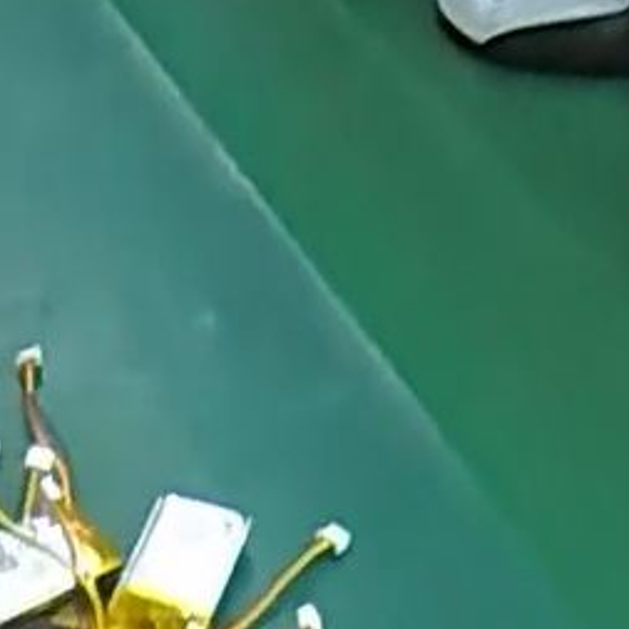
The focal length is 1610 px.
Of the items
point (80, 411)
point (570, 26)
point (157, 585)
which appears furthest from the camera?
point (570, 26)

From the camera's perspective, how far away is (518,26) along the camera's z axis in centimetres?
48.8

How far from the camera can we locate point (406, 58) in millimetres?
527

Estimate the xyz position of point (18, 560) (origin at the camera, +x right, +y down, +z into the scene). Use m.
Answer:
(-0.059, 0.049, 0.319)

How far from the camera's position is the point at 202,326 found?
38.6 cm

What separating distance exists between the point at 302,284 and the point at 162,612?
0.10 meters

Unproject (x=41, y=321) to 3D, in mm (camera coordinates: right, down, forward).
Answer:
(-67, 2, 393)

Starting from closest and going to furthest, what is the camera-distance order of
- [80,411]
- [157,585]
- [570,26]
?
[157,585]
[80,411]
[570,26]

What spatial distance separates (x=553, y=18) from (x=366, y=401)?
16.9 centimetres

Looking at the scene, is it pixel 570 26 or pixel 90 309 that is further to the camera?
pixel 570 26

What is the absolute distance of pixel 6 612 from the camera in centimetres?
31.4

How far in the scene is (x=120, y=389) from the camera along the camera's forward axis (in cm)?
37.1

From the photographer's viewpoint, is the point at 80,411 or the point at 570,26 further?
the point at 570,26

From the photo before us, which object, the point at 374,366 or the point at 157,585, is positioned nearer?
the point at 157,585

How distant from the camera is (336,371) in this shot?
374 mm

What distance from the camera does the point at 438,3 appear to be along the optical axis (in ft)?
1.69

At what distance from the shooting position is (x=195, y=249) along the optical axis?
1.326ft

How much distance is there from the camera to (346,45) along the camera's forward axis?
541mm

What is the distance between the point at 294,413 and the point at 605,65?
7.62 inches

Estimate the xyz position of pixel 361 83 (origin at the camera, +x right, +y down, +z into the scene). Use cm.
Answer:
(1.6, -7.7, 53.7)

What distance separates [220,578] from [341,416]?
0.06 metres

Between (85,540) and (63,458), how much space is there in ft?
0.10

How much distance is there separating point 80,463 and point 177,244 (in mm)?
76
